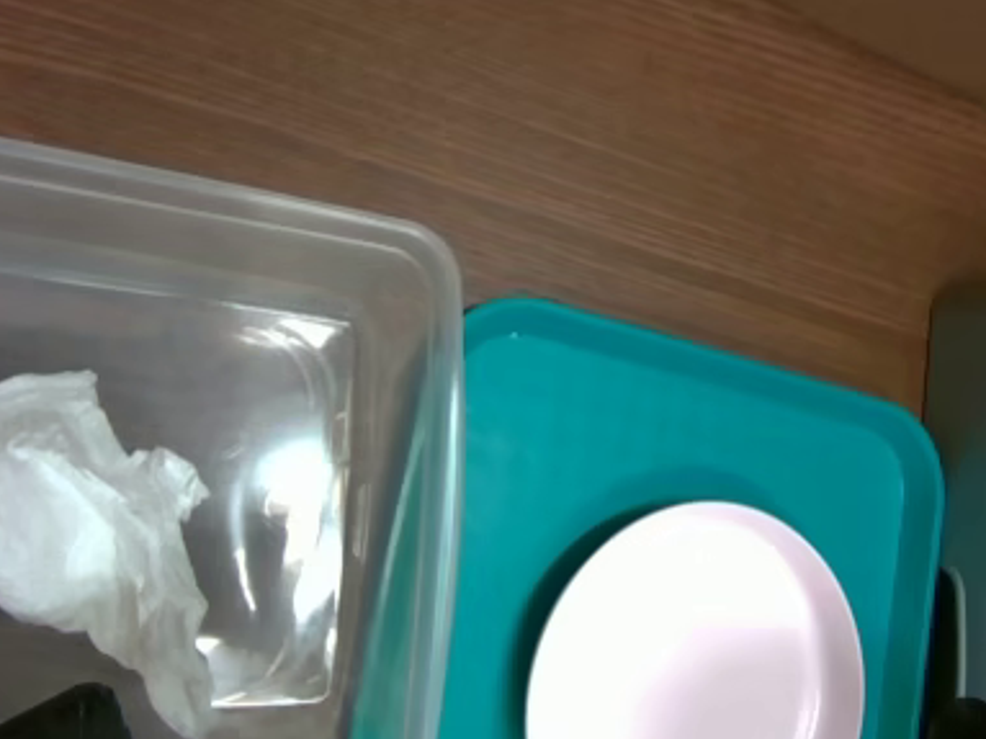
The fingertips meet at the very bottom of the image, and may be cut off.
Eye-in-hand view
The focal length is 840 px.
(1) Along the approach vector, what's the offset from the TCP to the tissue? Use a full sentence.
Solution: Only counting the approach direction, the tissue is forward of the fingertip plane by 15.2 centimeters.
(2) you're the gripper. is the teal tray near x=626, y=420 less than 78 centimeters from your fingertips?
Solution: Yes
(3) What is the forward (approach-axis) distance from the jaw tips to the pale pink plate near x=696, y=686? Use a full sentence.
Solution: The remaining forward travel before the fingers are even with the pale pink plate is 24.3 centimeters.
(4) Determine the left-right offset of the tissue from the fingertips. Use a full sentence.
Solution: In the left-right direction, the tissue is displaced from the claw by 15.9 centimeters left.
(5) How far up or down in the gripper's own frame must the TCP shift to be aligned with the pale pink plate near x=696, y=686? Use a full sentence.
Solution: For the arm to point straight at the pale pink plate near x=696, y=686, its up/down shift in the gripper's own frame is 21.8 centimeters down.
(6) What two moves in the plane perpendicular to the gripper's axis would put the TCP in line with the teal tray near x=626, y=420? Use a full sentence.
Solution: The alignment correction needed for the teal tray near x=626, y=420 in the gripper frame is 4.6 centimeters right and 10.0 centimeters down.
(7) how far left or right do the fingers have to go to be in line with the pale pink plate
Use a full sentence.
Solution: Relative to the jaws, the side-to-side position of the pale pink plate is 8.1 centimeters right.
